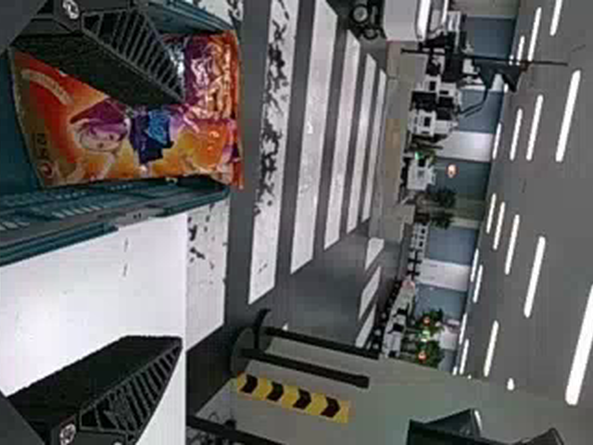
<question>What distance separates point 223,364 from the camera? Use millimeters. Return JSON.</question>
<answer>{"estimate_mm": 2578}</answer>
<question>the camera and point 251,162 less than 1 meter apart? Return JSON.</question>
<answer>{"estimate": false}</answer>
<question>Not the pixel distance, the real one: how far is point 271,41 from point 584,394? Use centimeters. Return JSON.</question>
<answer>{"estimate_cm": 398.8}</answer>
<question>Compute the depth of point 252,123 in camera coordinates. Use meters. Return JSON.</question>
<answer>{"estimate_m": 2.433}</answer>
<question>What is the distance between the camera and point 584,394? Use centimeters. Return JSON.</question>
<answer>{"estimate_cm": 342.9}</answer>
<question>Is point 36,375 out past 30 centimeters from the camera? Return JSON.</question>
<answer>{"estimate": true}</answer>
